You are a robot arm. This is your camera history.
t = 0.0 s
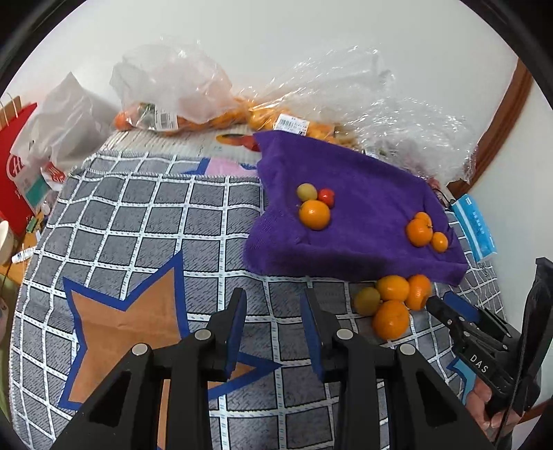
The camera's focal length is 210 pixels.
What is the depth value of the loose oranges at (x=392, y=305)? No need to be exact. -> approximately 176mm
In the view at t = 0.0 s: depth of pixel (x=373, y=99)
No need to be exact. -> approximately 307mm
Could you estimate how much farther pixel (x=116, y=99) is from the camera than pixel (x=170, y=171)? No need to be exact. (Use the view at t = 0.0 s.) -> approximately 60mm
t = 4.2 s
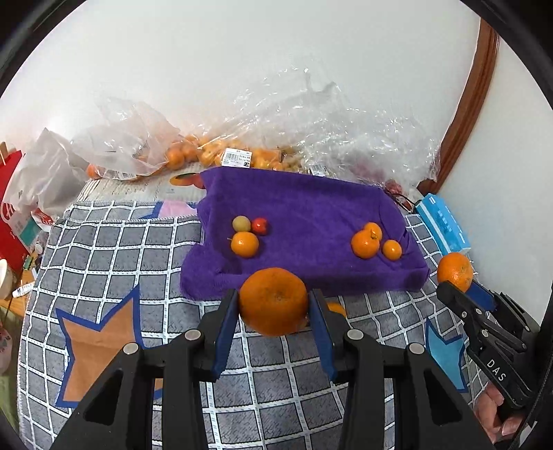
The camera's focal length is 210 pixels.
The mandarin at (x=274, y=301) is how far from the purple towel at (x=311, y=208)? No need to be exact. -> approximately 269mm
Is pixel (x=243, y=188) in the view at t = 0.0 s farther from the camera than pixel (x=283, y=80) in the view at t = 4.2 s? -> no
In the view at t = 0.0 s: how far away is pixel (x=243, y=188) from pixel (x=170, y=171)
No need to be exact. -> approximately 97mm
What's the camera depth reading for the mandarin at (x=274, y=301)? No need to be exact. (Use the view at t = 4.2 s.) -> approximately 107mm
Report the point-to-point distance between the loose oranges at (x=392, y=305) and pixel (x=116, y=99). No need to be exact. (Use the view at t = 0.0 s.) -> approximately 605mm
